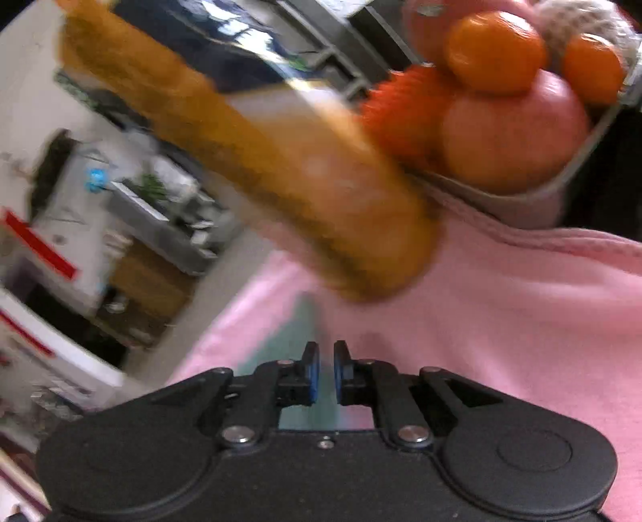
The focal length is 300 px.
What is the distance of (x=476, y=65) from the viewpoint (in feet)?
0.32

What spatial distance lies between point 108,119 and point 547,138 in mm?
2432

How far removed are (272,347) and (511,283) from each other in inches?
7.40

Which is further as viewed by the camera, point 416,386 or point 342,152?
point 342,152

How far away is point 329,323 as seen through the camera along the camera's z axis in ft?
0.70

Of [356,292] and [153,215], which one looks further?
[153,215]

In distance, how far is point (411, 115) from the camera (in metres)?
0.16

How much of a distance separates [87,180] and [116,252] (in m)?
0.61

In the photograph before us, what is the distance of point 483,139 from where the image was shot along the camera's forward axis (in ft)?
0.39

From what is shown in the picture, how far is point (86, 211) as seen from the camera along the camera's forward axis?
5.687 ft

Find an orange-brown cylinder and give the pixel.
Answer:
(261, 161)

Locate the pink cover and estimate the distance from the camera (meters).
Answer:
[522,321], 0.114 meters

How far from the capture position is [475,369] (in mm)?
120

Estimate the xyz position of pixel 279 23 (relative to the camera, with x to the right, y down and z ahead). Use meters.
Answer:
(-0.324, -1.736, 1.462)

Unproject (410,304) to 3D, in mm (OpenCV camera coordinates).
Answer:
(49, 15, 171)

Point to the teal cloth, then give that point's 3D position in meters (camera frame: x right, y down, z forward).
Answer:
[293,341], at (-0.026, 0.048, 0.227)

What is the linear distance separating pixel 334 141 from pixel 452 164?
6.8 cm

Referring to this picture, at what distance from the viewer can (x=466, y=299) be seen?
0.472 feet

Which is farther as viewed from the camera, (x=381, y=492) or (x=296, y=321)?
(x=296, y=321)

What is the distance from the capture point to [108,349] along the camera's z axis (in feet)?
10.14
